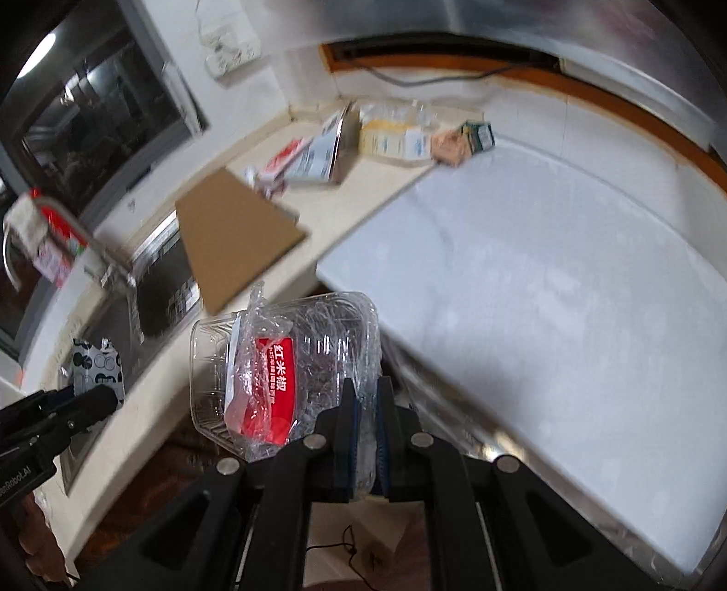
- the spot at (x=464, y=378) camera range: 21.0 centimeters
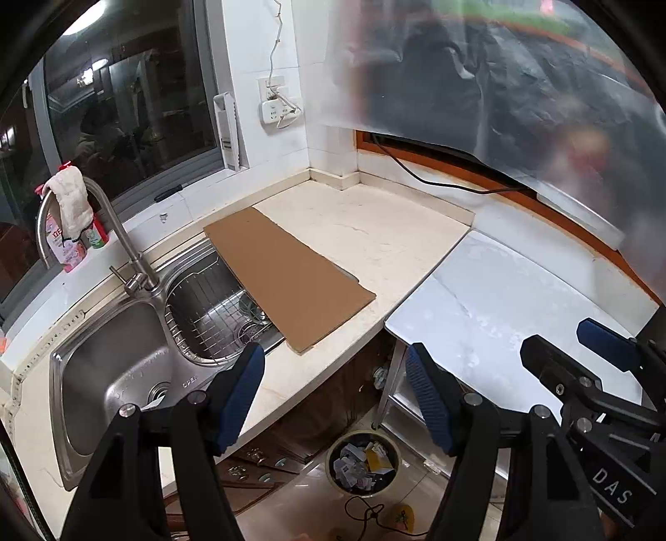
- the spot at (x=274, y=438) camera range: 41.9 centimeters
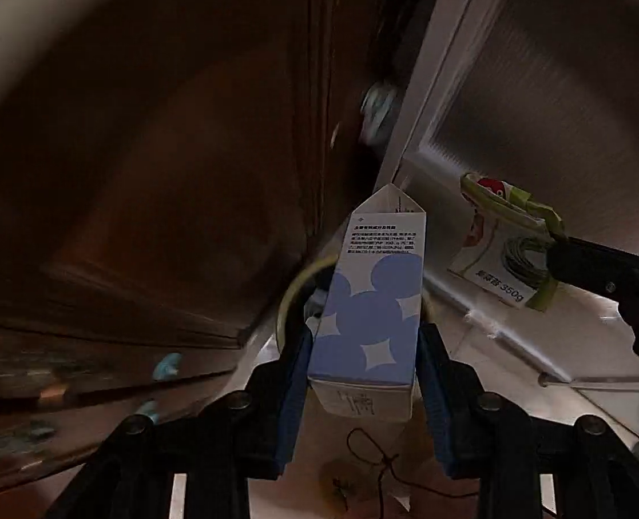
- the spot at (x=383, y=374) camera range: 10.3 centimeters
